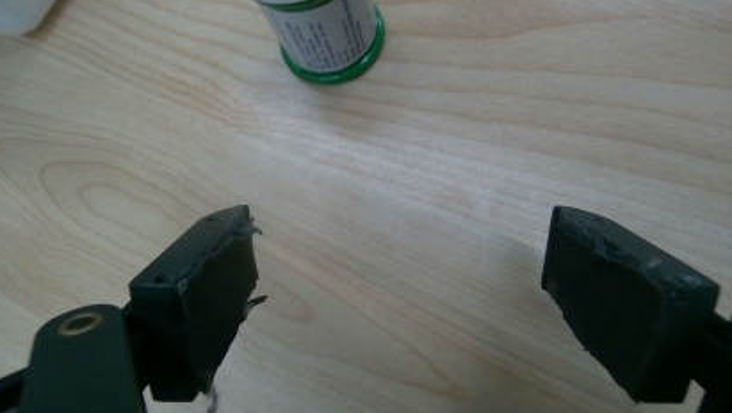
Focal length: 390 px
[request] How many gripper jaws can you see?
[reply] Two jaws.
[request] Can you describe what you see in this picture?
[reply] My two dark gripper jaws are spread apart over a light wood-grain surface, with part of a white and green printed container at the top and a bit of something whitish in the top left corner.
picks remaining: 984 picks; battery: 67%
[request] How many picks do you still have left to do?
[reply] I have 984 picks remaining.
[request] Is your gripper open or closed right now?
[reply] It's open.
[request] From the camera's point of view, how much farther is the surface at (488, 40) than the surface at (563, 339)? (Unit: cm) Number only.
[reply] 2.4
